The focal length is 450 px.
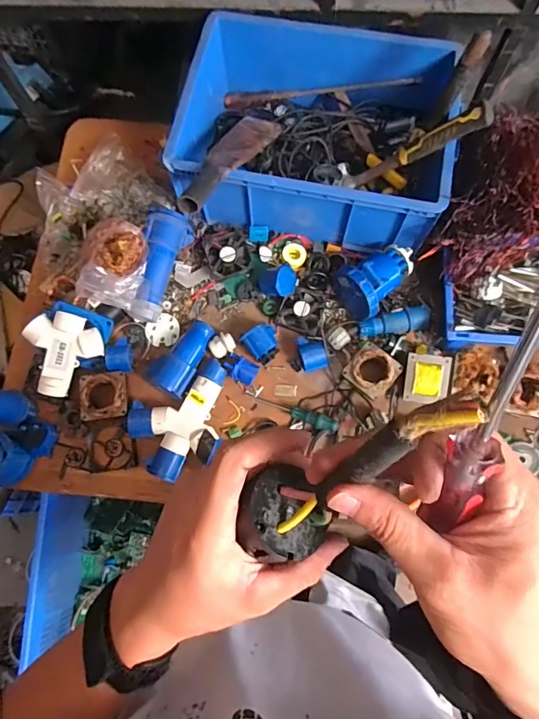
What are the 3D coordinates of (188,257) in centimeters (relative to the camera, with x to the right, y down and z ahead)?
(-16.5, -20.8, 90.7)

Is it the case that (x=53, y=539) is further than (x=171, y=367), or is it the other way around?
(x=53, y=539)

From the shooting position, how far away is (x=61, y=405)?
2.735ft

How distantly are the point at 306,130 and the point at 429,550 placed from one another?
35.43 inches

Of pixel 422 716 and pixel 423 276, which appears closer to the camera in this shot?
pixel 422 716

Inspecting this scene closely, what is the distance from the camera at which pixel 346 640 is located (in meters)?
0.403

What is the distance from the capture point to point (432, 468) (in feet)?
0.600

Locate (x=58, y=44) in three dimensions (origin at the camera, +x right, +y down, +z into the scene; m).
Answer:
(-0.724, -1.081, 1.532)

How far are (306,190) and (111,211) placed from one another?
42.7 centimetres

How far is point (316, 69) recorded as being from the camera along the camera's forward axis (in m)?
0.938

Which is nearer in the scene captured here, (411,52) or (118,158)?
(411,52)

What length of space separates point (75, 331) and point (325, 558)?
671 millimetres

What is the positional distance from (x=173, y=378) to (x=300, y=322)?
0.258m

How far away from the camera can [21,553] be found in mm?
1444

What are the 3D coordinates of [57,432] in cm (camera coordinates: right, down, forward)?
(-38.9, 13.4, 81.9)

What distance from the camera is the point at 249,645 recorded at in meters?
0.379

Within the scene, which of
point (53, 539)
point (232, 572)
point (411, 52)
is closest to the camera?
point (232, 572)

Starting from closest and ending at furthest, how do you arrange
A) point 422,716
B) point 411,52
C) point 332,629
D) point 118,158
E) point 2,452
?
point 422,716 → point 332,629 → point 2,452 → point 411,52 → point 118,158

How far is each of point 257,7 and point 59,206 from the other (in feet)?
1.831

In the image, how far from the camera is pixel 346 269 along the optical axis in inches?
30.78

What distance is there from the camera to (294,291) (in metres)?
0.855

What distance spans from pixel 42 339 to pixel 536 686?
0.790 metres

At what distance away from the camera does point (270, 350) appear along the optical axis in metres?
0.818
